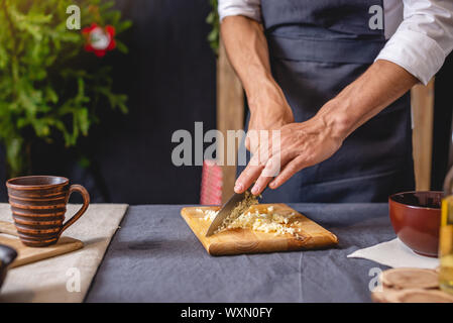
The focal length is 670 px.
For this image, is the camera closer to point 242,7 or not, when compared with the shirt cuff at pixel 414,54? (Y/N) N
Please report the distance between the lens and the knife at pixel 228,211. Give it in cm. 103.5
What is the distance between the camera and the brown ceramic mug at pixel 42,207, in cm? 92.3
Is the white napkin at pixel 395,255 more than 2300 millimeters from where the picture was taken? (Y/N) N
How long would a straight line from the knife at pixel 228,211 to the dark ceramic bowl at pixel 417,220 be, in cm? 28.1
